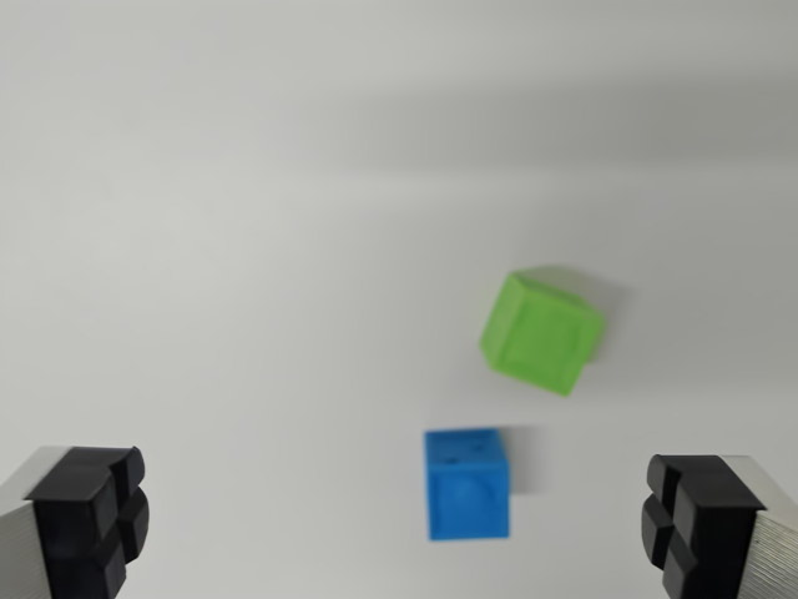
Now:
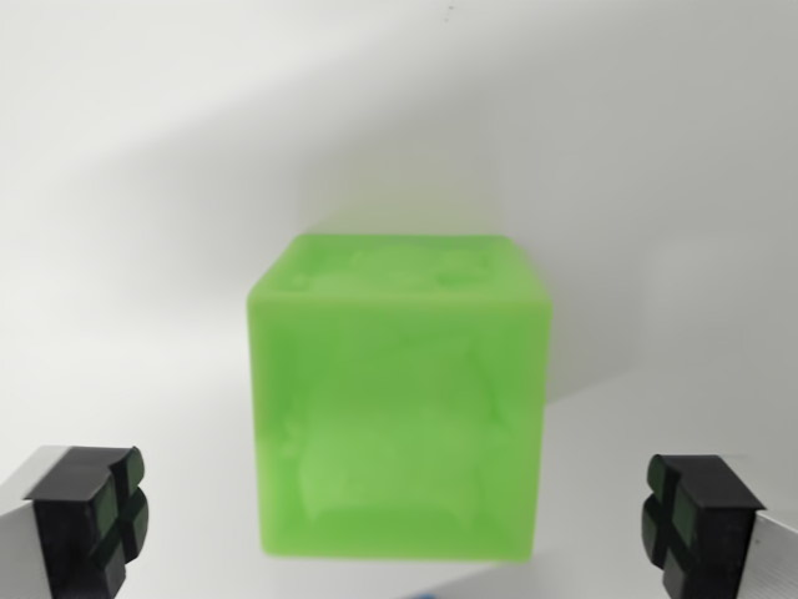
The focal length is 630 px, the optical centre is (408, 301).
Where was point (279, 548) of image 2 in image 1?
[495, 368]
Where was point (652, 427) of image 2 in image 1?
[607, 386]
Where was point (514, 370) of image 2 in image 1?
[587, 336]
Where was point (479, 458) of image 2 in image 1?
[566, 360]
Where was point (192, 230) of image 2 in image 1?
[475, 257]
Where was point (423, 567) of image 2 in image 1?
[502, 414]
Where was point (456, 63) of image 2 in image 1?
[588, 235]
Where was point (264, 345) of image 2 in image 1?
[520, 304]
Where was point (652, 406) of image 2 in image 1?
[610, 378]
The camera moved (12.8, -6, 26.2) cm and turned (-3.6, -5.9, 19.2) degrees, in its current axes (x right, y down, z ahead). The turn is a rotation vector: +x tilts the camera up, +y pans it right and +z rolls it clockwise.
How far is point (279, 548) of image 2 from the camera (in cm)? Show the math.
Same point in image 1: (495, 368)
Lens distortion: small
Without the rotation = (495, 368) rotated by (3.6, 5.9, -19.2) degrees = (572, 286)
Disparity in x = 572 - 279 = 293 px
Pixels from centre = 572 - 408 = 164 px
Depth = (focal length * move right - pixels from centre * move ahead) / disparity = (630 * 12.8 - 164 * 26.2) / 293 = (8064 - 4296.8) / 293 = 3767.2 / 293 = 12.9 cm
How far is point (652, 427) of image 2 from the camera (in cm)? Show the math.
Same point in image 1: (607, 386)
Lens distortion: small
Without the rotation = (607, 386) rotated by (3.6, 5.9, -19.2) degrees = (690, 266)
Disparity in y = 266 - 427 = -161 px
Pixels from centre = 266 - 301 = -35 px
Depth = (focal length * move down - pixels from centre * move ahead) / disparity = (630 * (-6) - (-35) * 26.2) / (-161) = (-3780 - (-917)) / (-161) = -2863 / (-161) = 17.8 cm
